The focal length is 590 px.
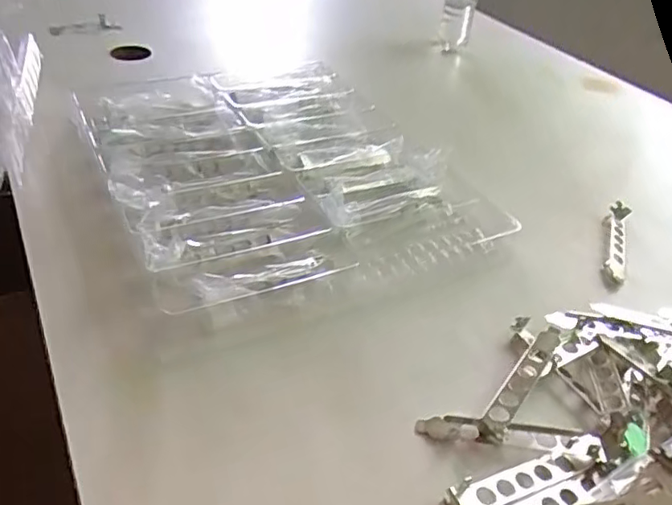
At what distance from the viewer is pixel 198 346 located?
0.433m

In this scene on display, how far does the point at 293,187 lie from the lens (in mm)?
593

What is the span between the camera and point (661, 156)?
0.735 meters

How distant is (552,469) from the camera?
37.5 centimetres

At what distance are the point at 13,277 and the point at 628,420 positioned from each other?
0.563 m

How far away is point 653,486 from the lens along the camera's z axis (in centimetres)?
33.4

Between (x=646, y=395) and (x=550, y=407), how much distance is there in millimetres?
68

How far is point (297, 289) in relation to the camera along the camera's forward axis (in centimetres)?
46.2

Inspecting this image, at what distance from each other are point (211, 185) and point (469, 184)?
0.872 ft

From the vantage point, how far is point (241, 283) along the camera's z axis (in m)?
0.449

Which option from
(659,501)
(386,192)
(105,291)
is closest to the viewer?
(659,501)

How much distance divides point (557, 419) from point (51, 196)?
532mm

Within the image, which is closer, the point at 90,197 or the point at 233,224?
the point at 233,224

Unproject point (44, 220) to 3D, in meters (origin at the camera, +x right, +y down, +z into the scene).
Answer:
(-0.296, -0.032, 0.596)

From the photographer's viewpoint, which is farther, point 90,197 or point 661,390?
point 90,197

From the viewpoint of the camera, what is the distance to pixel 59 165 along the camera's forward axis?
2.083 ft

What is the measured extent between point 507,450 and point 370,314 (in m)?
0.152

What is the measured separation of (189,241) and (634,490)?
0.357m

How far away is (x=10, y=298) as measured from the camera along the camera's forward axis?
580 mm

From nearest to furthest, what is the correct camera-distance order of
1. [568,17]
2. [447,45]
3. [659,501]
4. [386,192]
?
[659,501] < [386,192] < [447,45] < [568,17]

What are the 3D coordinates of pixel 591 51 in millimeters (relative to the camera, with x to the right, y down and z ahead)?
(486, -383, 1116)

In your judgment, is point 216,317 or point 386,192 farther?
point 386,192

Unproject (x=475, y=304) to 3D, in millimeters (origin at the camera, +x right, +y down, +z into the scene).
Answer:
(119, 44, 500)
